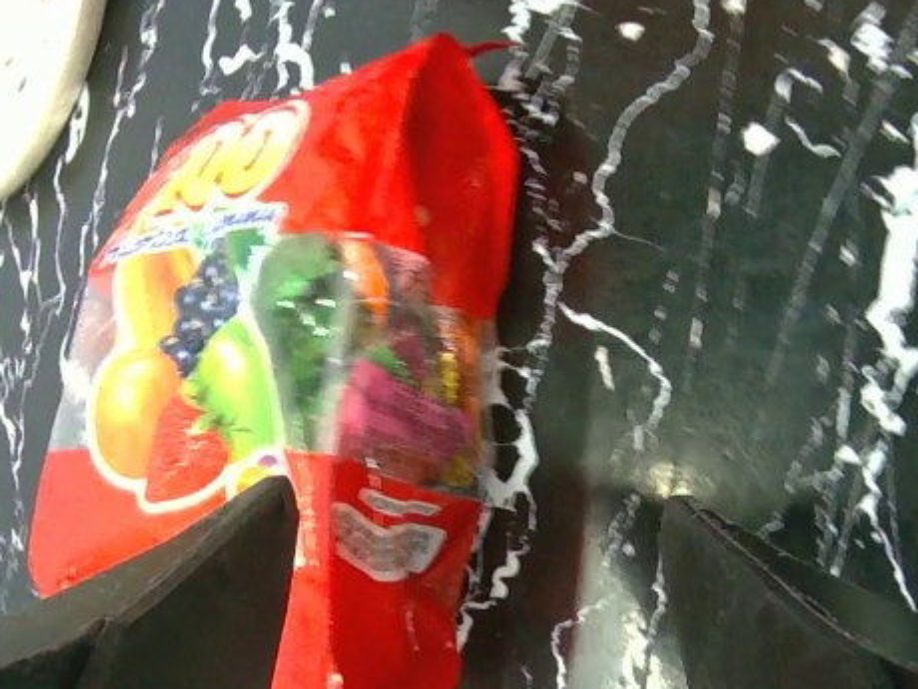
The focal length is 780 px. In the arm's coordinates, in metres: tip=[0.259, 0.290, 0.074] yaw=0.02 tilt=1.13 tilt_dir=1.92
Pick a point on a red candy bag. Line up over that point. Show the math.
Red candy bag: pixel (296, 286)
Spot straight below the gripper: (603, 520)
Gap right in the image: about -0.043 m
Gap up in the image: about 0.052 m
Image right, in the arm's axes = (cos(yaw), sin(yaw)) = (cos(0.02), sin(0.02)) = (1.000, 0.020)
Image up, in the arm's axes = (-sin(yaw), cos(yaw)) = (-0.020, 1.000)
Move = gap right * image right + gap up * image up = -0.043 * (1.000, 0.020) + 0.052 * (-0.020, 1.000) = (-0.044, 0.051) m
Goal = tip + move = (0.259, 0.290) + (-0.044, 0.051) = (0.215, 0.341) m
Distance to move = sqrt((-0.044)^2 + 0.051^2) = 0.067 m
Lined up before the move (within 0.02 m)? 0.067 >= 0.02, so no
